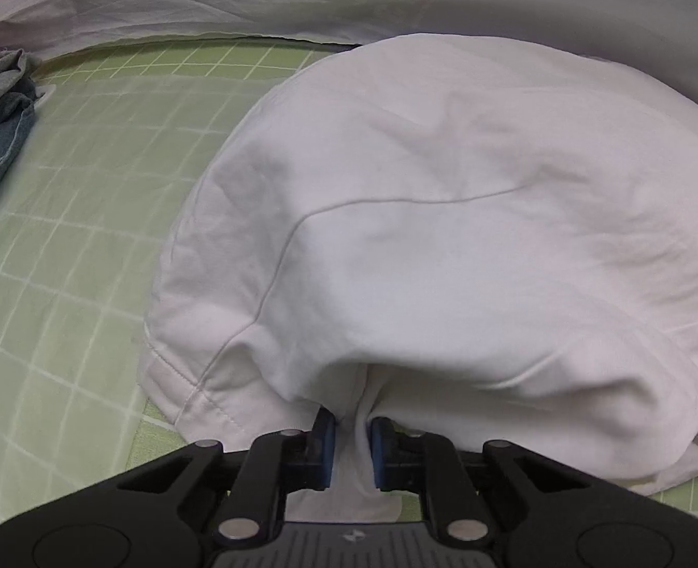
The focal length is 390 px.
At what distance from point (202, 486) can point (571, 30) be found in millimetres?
371

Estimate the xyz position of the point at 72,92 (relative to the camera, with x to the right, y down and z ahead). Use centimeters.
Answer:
(-27.7, -20.4, 28.2)

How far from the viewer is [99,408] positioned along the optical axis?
0.518ft

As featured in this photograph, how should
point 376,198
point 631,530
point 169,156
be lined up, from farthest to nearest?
1. point 169,156
2. point 376,198
3. point 631,530

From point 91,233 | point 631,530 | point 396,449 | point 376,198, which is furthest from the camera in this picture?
point 91,233

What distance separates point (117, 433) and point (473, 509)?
0.17 metres

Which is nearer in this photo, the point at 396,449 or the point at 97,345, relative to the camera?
the point at 396,449

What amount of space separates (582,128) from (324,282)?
0.493 feet

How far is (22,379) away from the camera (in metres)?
0.16

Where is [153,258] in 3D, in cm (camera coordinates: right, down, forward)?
(-11.0, -1.7, 19.8)

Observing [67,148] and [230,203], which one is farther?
[67,148]

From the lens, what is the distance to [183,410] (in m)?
0.15

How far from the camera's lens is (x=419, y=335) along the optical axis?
0.10 meters

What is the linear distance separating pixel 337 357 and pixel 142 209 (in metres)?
0.18

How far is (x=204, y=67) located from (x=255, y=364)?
290mm

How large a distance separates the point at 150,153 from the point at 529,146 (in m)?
0.24

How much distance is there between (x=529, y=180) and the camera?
5.53 inches

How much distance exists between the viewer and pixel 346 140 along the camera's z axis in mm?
141

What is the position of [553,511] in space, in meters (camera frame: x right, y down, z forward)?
(0.039, 0.042, 0.057)

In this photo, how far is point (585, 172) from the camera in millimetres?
137

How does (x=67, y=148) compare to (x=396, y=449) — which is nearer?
(x=396, y=449)

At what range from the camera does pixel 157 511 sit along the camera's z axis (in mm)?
58

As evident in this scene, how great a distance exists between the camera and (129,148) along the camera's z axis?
9.46 inches
